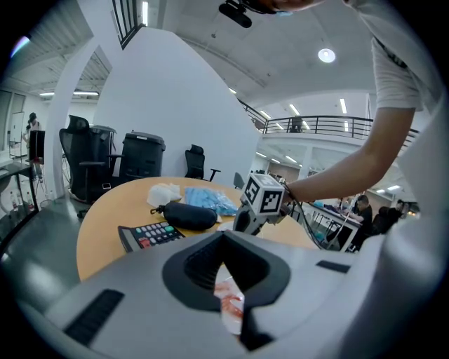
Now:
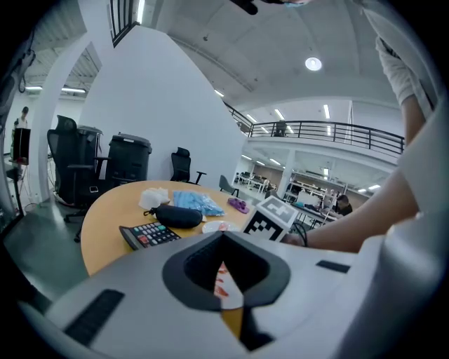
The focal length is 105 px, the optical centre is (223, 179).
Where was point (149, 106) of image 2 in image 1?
[162, 105]
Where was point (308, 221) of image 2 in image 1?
[324, 222]
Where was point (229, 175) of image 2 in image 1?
[243, 173]
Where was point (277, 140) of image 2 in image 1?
[293, 136]
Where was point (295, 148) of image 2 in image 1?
[312, 145]
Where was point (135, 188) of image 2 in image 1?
[143, 184]
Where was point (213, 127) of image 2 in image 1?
[227, 123]
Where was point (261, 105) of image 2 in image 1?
[275, 101]
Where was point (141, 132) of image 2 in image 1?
[154, 130]
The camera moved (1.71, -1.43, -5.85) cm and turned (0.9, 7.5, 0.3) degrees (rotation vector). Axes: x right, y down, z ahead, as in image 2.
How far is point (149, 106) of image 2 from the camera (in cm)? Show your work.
Match in image 1: (162, 105)
Lens distortion: too large to triangulate
Estimated depth: about 141.0 cm
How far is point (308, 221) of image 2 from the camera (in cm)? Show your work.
Match in image 1: (324, 222)
Lens distortion: too large to triangulate
Estimated depth: about 298.4 cm
